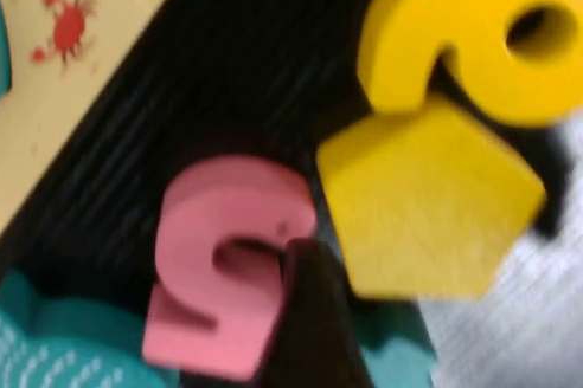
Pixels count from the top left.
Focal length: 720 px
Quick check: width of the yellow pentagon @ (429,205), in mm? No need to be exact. 32
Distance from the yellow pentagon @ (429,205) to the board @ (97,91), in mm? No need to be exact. 56
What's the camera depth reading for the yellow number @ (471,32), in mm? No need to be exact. 105
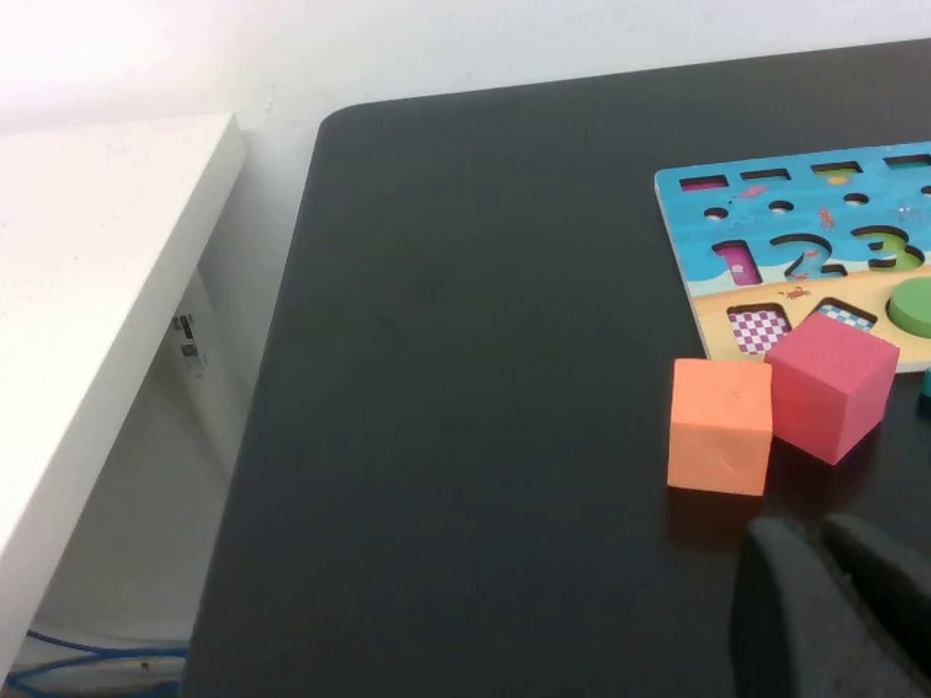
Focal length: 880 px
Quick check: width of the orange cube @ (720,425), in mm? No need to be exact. 35
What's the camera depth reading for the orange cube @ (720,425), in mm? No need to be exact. 330
